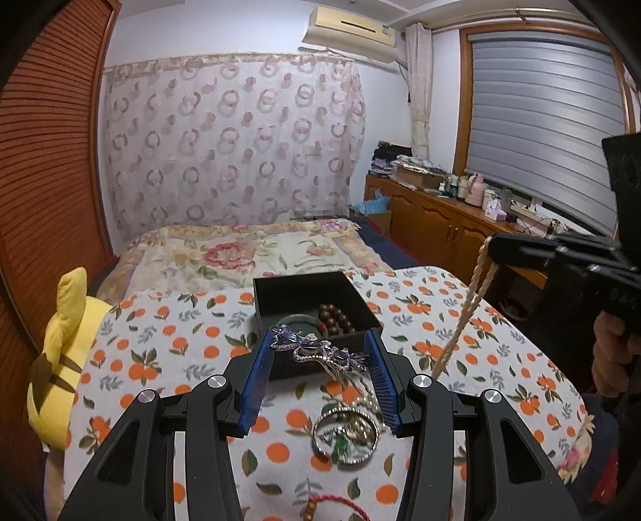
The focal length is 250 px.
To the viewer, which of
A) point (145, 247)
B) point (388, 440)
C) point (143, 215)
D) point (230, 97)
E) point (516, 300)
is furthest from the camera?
point (143, 215)

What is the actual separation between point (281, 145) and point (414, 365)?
2042mm

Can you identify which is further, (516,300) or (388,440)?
(516,300)

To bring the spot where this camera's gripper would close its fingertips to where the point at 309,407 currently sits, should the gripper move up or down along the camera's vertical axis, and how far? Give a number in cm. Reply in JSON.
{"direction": "down", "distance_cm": 10.3}

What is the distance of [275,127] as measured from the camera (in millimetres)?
1781

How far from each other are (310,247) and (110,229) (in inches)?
73.67

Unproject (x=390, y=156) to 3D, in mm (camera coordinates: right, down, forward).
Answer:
(635, -1057, 1995)

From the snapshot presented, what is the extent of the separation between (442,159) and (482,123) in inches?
20.79

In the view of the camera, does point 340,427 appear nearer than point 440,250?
Yes

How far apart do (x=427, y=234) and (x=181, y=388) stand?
178.3cm

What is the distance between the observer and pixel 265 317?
1.103 ft

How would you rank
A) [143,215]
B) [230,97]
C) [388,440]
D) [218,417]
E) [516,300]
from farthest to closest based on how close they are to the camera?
[143,215] → [230,97] → [516,300] → [388,440] → [218,417]

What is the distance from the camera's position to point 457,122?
1573mm

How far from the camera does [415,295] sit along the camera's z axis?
0.42 meters

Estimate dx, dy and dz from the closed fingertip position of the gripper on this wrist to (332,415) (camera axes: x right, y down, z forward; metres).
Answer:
(0.013, 0.109, 0.088)

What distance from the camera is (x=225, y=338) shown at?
0.30m

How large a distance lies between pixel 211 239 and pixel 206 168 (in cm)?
89.7

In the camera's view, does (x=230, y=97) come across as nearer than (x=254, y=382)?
No

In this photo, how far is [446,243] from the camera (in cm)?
151.4

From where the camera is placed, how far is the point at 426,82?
5.228 ft

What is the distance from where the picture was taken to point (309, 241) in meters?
1.32

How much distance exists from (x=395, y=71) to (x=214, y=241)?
235.1 centimetres

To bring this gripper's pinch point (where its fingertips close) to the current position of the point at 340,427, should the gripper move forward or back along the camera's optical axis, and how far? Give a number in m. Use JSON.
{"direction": "forward", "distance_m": 0.077}

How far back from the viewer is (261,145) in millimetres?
1815

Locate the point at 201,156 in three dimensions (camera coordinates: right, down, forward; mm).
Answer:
(-959, -940, 1669)

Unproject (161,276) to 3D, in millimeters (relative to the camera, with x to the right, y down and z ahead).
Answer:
(-642, 16, 846)

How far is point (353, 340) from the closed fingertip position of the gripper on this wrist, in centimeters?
13.0
